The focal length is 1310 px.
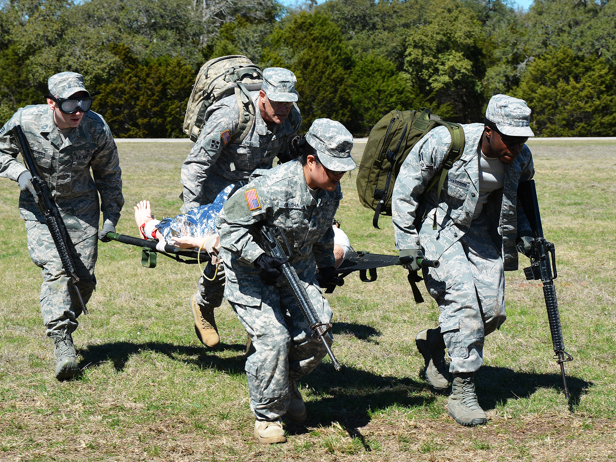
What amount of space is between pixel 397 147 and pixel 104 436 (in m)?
3.08

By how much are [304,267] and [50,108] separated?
2.97 meters

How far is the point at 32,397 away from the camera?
10.1 m

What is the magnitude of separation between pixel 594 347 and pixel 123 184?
80.0ft

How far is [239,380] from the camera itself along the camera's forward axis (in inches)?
433

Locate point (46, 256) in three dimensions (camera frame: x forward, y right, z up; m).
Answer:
(10.79, -2.16, -0.21)

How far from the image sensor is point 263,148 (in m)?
11.4

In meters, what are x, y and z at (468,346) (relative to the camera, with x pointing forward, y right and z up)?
(9.29, 1.14, -0.82)

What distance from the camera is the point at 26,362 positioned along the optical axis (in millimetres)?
11527

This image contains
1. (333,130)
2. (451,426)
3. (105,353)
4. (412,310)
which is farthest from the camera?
(412,310)

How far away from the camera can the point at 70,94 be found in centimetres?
1011

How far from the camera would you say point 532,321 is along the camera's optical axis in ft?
46.5

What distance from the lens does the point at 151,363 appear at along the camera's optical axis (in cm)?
1163

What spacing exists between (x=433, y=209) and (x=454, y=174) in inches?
19.6

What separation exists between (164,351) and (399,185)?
3847mm

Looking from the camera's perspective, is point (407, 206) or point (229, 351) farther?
point (229, 351)

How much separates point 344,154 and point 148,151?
1786 inches

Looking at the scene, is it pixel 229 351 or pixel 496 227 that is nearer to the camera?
pixel 496 227

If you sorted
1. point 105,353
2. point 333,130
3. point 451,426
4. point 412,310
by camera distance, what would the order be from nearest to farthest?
point 333,130
point 451,426
point 105,353
point 412,310

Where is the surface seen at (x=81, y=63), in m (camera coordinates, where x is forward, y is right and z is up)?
(76.13, -13.20, 9.74)

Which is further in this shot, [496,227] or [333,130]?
[496,227]

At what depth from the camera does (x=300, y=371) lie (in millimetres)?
8922

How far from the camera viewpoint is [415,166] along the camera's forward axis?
9.36m
